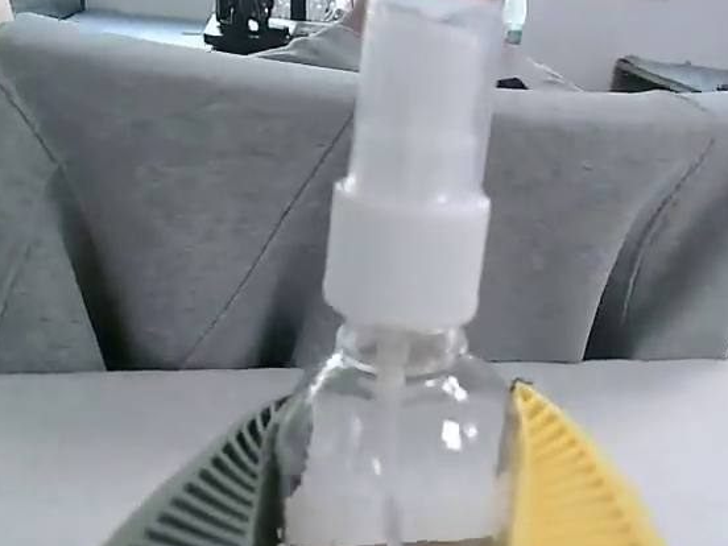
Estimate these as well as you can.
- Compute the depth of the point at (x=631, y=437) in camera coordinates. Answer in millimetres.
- Roughly 351 mm.
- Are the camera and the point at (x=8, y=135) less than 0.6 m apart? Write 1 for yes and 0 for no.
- 1
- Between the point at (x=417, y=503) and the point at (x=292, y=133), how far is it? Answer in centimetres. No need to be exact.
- Roughly 26 cm.
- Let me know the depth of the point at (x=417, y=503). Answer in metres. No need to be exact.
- Roughly 0.09 m.
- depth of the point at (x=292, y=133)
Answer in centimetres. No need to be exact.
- Roughly 32 cm.
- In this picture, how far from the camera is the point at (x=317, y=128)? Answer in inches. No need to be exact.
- Roughly 12 in.
